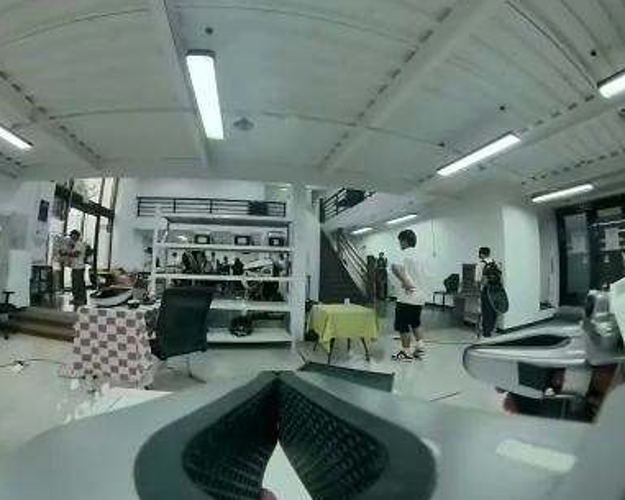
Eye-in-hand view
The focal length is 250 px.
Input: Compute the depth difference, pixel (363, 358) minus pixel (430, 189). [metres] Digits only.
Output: -1.69
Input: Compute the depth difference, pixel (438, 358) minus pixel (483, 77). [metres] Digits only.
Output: 1.18
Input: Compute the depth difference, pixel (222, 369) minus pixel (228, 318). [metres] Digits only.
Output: -1.26
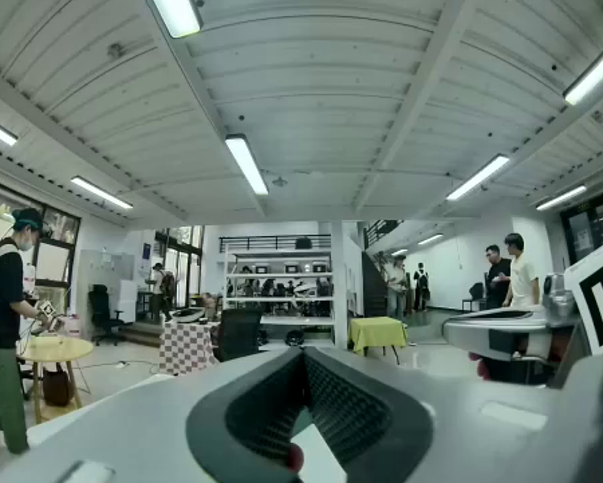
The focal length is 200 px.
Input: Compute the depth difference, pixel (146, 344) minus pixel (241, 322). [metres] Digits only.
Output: 1.18
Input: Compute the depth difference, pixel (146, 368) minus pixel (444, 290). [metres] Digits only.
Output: -3.11
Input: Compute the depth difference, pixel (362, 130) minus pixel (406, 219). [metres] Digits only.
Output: -2.07
